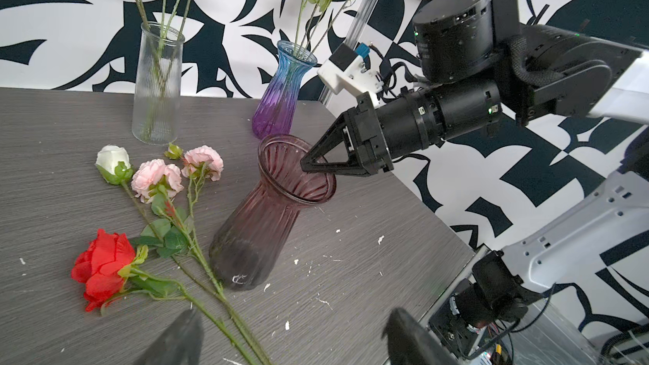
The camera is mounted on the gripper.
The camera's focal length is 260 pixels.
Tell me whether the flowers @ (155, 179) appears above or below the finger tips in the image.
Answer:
above
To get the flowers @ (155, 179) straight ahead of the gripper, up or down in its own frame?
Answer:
down
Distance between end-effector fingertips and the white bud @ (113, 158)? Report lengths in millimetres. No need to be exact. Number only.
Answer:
441
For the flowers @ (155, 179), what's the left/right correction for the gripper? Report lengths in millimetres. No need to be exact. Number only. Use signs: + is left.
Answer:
+215
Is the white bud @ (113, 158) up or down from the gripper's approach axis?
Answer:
down
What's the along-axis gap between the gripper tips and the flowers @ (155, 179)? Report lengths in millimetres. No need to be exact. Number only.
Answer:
314
